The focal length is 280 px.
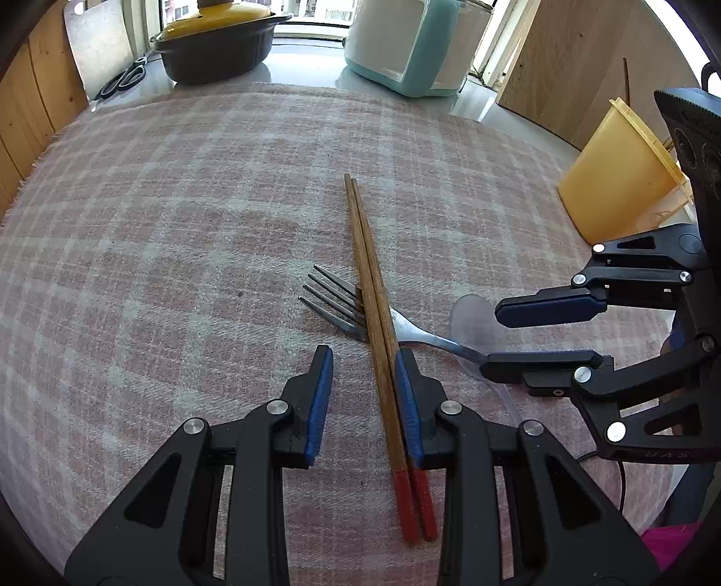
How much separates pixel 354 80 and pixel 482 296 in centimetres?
29.3

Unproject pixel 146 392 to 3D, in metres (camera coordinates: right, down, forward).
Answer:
(-0.111, 0.056, 0.104)

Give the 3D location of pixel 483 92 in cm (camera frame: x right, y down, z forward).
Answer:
(20.9, -32.8, 35.8)

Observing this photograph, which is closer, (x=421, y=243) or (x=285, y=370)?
(x=285, y=370)

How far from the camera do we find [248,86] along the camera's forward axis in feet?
0.758

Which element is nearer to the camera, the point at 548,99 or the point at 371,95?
the point at 371,95

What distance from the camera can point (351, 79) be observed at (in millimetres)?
274

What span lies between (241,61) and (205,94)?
6.8cm

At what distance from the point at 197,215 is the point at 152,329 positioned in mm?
77

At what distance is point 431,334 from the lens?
0.479 ft

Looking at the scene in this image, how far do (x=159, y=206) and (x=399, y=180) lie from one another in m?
0.176

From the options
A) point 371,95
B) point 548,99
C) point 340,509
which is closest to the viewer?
point 340,509

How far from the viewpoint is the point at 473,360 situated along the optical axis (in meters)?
0.145

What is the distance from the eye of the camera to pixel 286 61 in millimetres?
284

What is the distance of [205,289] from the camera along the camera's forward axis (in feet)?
0.442

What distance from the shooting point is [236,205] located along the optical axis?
0.160 m

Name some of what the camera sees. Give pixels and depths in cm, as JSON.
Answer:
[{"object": "chopsticks", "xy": [376, 334], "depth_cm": 13.6}, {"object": "checked cloth", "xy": [180, 226], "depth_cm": 14.8}]

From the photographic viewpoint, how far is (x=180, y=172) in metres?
0.166
